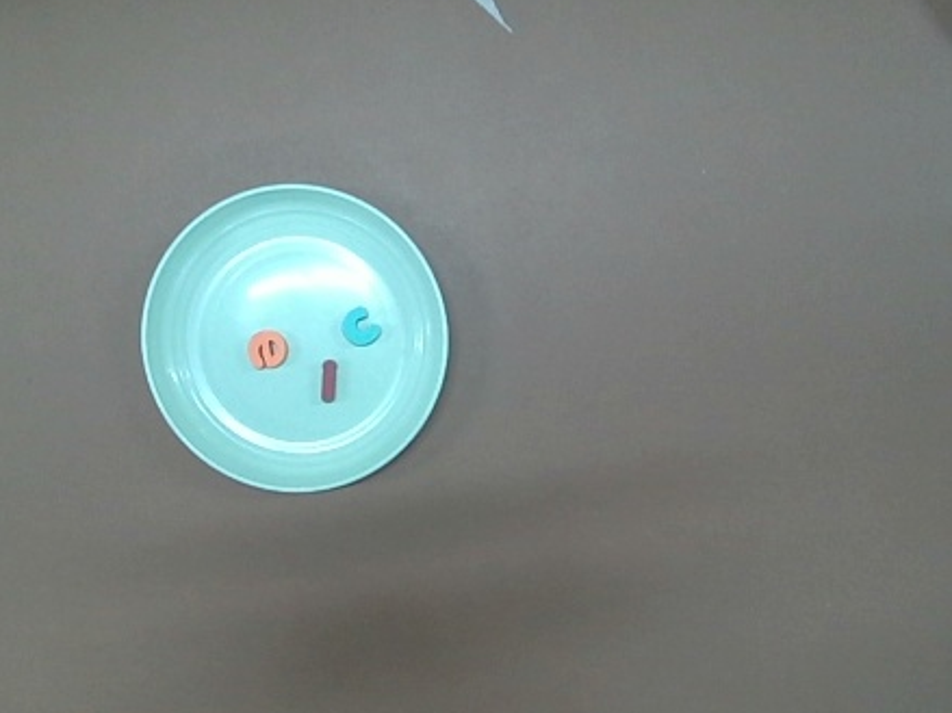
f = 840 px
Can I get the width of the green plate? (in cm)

19.9 centimetres.

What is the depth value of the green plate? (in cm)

56.3 centimetres.

